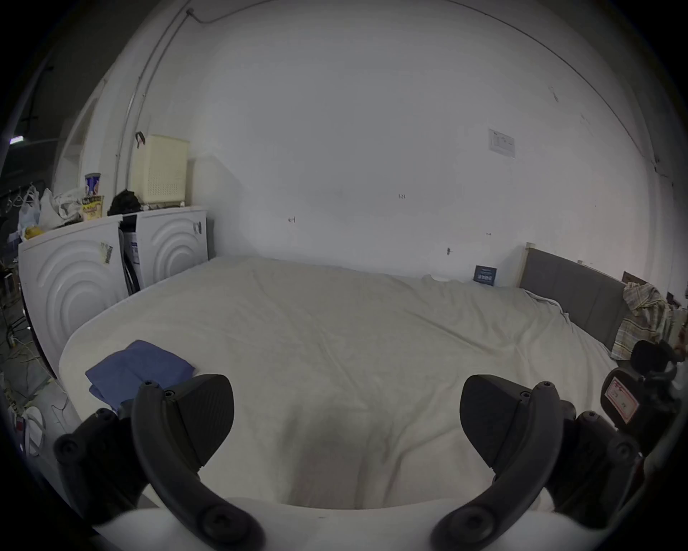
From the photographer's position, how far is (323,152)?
3.512ft

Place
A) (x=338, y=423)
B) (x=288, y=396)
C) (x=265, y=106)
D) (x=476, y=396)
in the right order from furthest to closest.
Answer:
(x=265, y=106) > (x=288, y=396) > (x=338, y=423) > (x=476, y=396)

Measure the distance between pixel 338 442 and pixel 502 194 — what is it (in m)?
1.497

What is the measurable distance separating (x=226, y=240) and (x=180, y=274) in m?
0.576

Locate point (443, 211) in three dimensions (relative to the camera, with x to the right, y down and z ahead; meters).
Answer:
(0.591, -0.384, 1.092)

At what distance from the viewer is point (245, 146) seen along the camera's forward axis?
3.590 feet

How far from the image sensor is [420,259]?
1190 millimetres

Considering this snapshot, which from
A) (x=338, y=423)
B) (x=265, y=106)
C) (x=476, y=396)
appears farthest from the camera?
(x=265, y=106)

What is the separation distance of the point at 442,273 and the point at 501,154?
0.920m

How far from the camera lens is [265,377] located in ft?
1.182

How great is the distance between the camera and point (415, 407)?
31.9cm

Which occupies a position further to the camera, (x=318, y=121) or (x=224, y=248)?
(x=224, y=248)

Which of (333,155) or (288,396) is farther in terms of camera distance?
(333,155)

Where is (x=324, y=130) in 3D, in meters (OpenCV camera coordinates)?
(-0.123, -0.876, 1.027)

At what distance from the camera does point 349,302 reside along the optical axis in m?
0.727

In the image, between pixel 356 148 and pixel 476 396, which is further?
pixel 356 148

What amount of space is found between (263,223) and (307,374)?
111.0cm

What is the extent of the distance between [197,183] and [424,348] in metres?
1.759

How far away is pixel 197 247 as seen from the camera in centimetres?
108.4

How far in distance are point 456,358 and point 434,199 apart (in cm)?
94.3

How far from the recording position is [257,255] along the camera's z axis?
1309 mm

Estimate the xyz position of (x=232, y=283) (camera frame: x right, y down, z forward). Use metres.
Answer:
(-0.467, 0.031, 0.766)

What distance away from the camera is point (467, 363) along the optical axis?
43.4 cm
